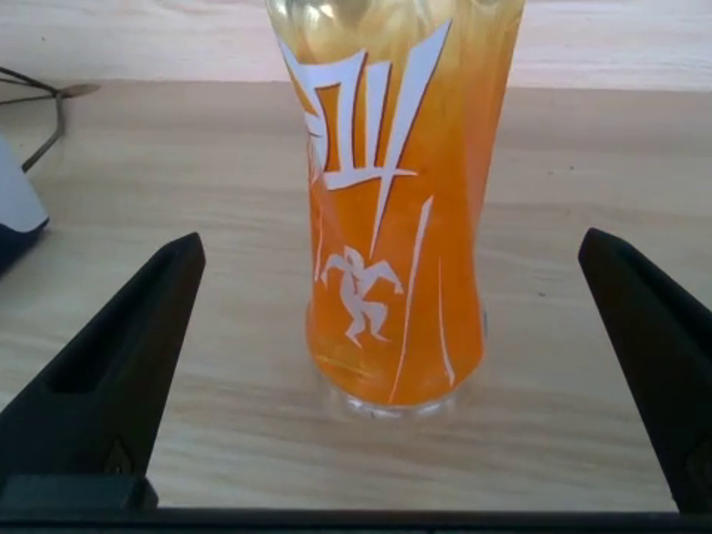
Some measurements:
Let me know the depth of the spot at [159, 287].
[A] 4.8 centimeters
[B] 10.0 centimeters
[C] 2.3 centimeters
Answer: B
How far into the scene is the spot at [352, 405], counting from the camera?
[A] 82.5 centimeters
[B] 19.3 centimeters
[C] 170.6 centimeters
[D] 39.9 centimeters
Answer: B
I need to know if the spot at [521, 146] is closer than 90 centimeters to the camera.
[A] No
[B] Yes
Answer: B
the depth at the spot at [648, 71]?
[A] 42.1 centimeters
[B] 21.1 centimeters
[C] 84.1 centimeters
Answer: A
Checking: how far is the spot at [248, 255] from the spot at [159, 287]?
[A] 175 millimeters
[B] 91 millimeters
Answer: A
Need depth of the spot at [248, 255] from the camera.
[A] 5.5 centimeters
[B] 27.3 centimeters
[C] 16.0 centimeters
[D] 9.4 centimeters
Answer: B
